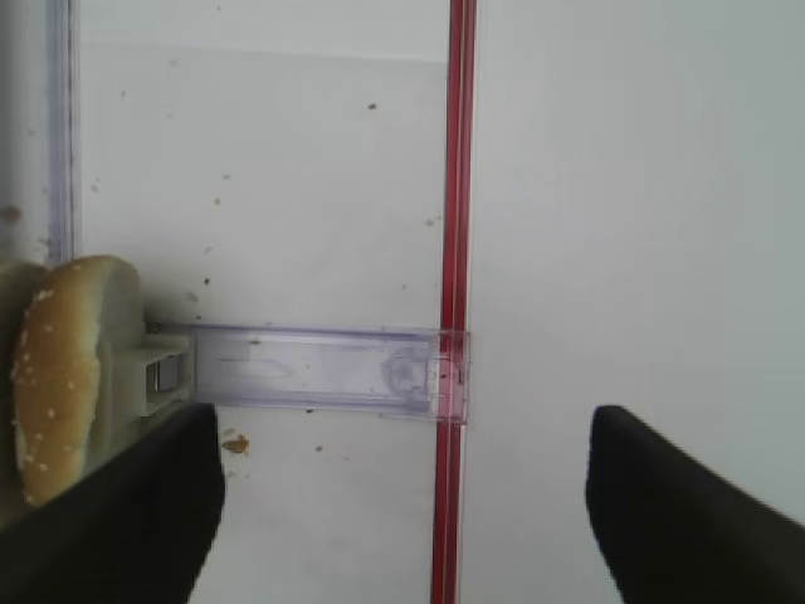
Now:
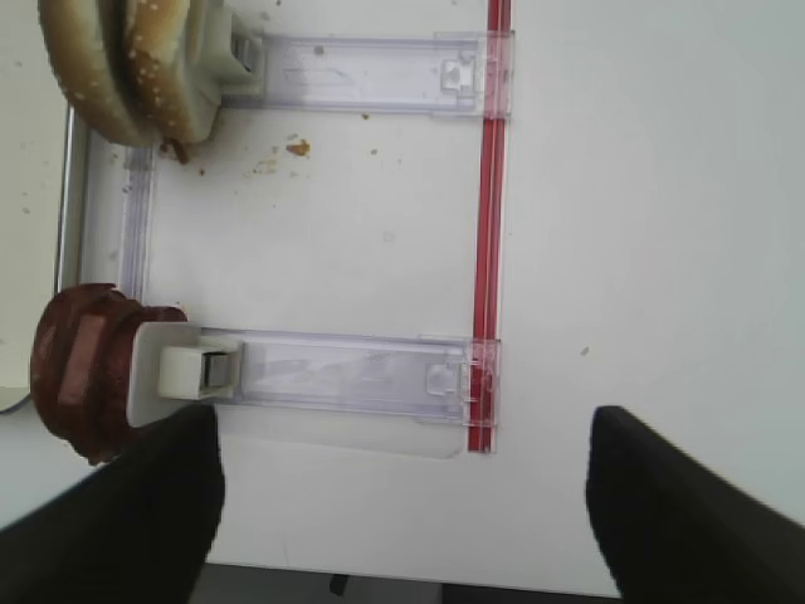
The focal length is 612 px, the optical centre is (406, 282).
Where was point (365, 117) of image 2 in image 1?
[309, 411]
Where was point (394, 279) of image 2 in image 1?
[342, 586]
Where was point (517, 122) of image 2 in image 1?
[474, 422]
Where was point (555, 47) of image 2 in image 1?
[515, 344]
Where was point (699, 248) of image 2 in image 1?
hidden
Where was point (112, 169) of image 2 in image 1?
hidden
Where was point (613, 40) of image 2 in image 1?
[578, 340]
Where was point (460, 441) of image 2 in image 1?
out of view
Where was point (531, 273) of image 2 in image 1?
[486, 583]
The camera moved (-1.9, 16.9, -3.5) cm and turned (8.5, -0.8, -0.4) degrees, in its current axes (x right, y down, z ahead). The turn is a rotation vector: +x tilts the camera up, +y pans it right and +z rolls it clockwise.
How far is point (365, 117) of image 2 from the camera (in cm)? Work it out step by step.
Same point in image 1: (309, 411)
Lens distortion: small
Corrected for the turn = (309, 411) rotated by (-8.5, 0.8, 0.4) degrees = (312, 509)
Disparity in y = 509 - 117 = 392 px
Pixels from centre = 509 - 282 = 227 px
Depth = (focal length * move down - pixels from centre * move ahead) / disparity = (612 * 16.9 - 227 * (-3.5)) / 392 = (10342.8 - (-794.5)) / 392 = 11137.3 / 392 = 28.4 cm
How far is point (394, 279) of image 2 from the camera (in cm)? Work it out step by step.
Same point in image 1: (342, 586)
Lens distortion: small
Corrected for the turn = (342, 586) rotated by (-8.5, 0.8, 0.4) degrees = (343, 708)
Disparity in y = 708 - 279 = 429 px
Pixels from centre = 708 - 282 = 426 px
Depth = (focal length * move down - pixels from centre * move ahead) / disparity = (612 * 16.9 - 426 * (-3.5)) / 429 = (10342.8 - (-1491)) / 429 = 11833.8 / 429 = 27.6 cm
